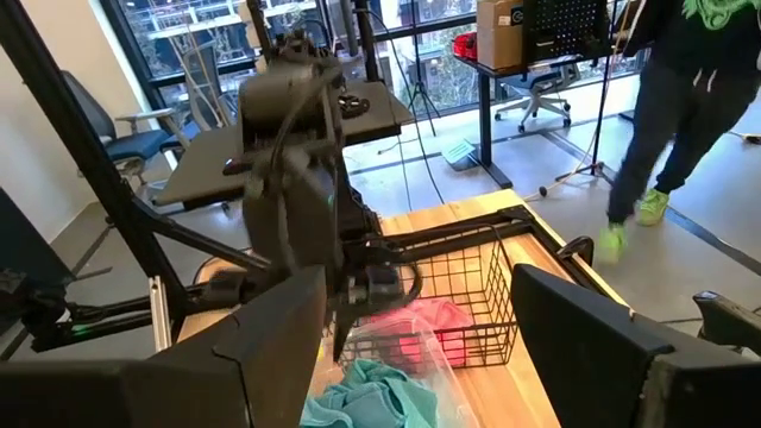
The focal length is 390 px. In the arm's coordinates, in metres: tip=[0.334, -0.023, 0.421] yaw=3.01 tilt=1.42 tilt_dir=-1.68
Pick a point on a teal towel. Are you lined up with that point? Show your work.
Teal towel: at (378, 398)
Going straight down, the gripper lands: below the picture
Error right in the picture ≈ -0.063 m
Error up in the picture ≈ 0.153 m
Picture right, in the arm's axes = (cos(yaw), sin(yaw)) = (cos(3.01), sin(3.01)) = (-0.991, 0.131)
Picture up, in the arm's axes = (-sin(yaw), cos(yaw)) = (-0.131, -0.991)
Move = error right * picture right + error up * picture up = -0.063 * (-0.991, 0.131) + 0.153 * (-0.131, -0.991) = (0.042, -0.160) m
New position = tip + move = (0.334, -0.023) + (0.042, -0.160) = (0.376, -0.183) m
Length of the move = sqrt(0.042^2 + (-0.160)^2) = 0.165 m
Lined up (within 0.02 m)? 0.165 >= 0.02, so no
